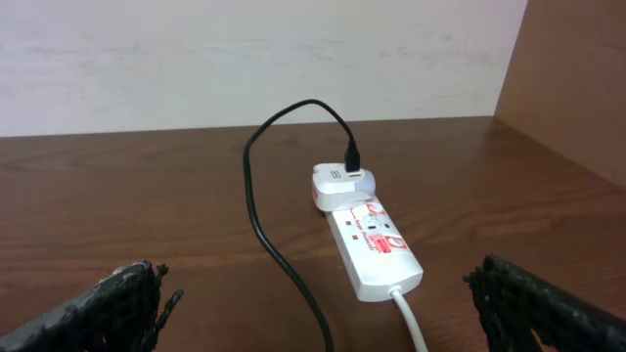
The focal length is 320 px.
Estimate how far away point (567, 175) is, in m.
0.494
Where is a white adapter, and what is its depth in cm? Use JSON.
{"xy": [344, 190], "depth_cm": 34.8}
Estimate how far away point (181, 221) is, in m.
0.375
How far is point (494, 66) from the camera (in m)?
0.654
